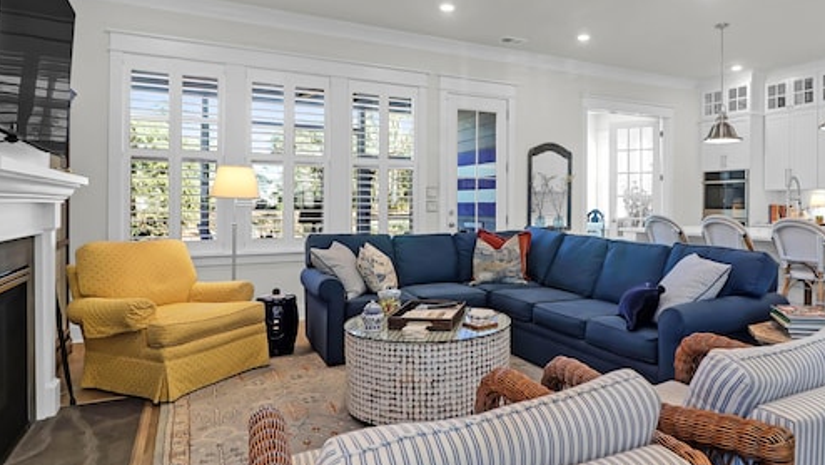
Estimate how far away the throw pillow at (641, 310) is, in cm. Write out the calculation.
Opposite edges: (640, 285), (640, 329)
Physical size ≈ 24.5 cm
Size in the image = 329 - 285 = 44 px
Focal length ≈ 580 px
Depth = focal length * physical size / size in the image = 580 * 24.5 / 44 = 323.0 cm
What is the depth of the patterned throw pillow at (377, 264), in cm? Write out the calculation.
Opposite edges: (366, 241), (390, 289)
Physical size ≈ 38.5 cm
Size in the image = sqrt((390 - 366)^2 + (289 - 241)^2) = 54 px
Depth = focal length * physical size / size in the image = 580 * 38.5 / 54 = 413.5 cm
